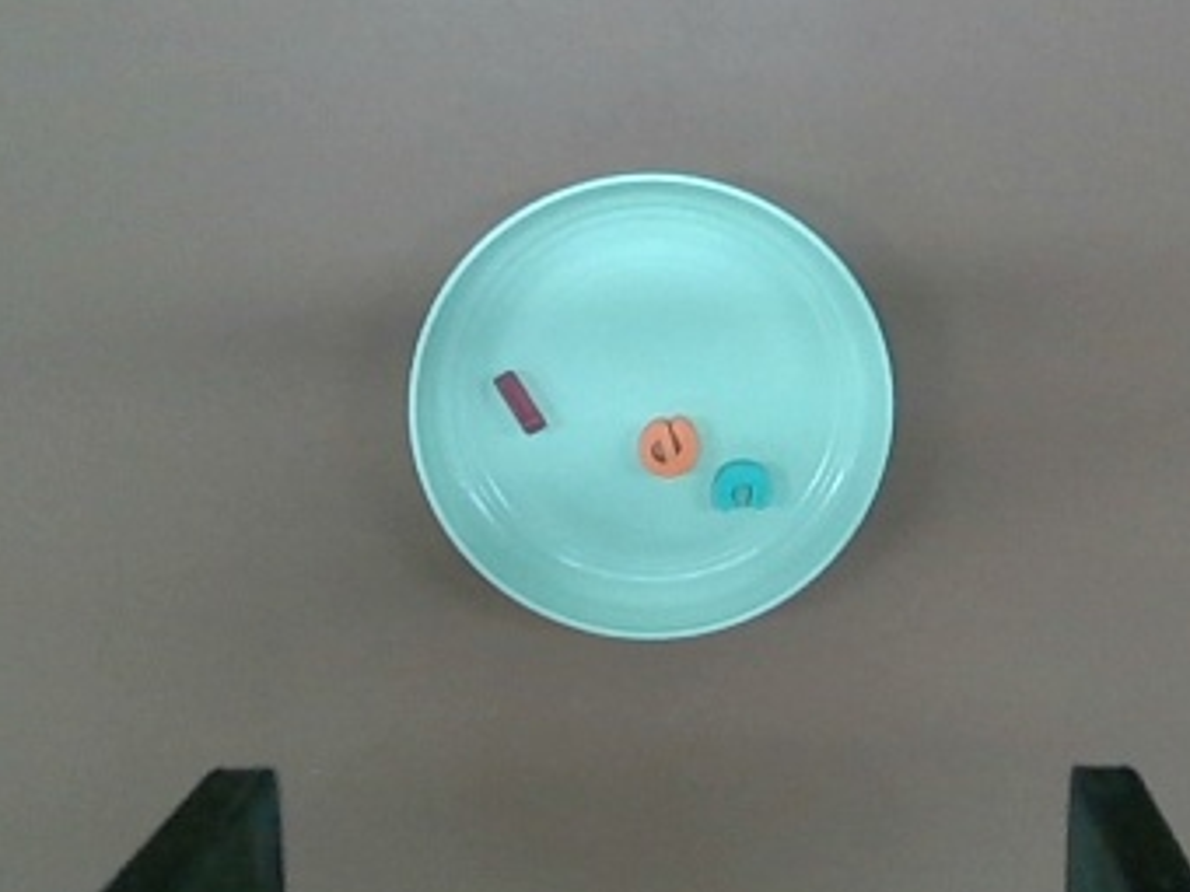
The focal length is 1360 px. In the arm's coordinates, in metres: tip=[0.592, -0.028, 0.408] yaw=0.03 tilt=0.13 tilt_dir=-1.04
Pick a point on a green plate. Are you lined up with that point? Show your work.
Green plate: pixel (638, 299)
Spot straight below the gripper: (674, 239)
Gap right in the image ~ -0.016 m
Gap up in the image ~ -0.025 m
Image right, in the arm's axes = (cos(yaw), sin(yaw)) = (cos(0.03), sin(0.03)) = (1.000, 0.030)
Image up, in the arm's axes = (-sin(yaw), cos(yaw)) = (-0.030, 1.000)
Move = gap right * image right + gap up * image up = -0.016 * (1.000, 0.030) + (-0.025) * (-0.030, 1.000) = (-0.015, -0.025) m
Goal = tip + move = (0.592, -0.028) + (-0.015, -0.025) = (0.577, -0.053) m
Distance to move = sqrt((-0.015)**2 + (-0.025)**2) = 0.029 m
Lined up (within 0.02 m)? 0.029 >= 0.02, so no
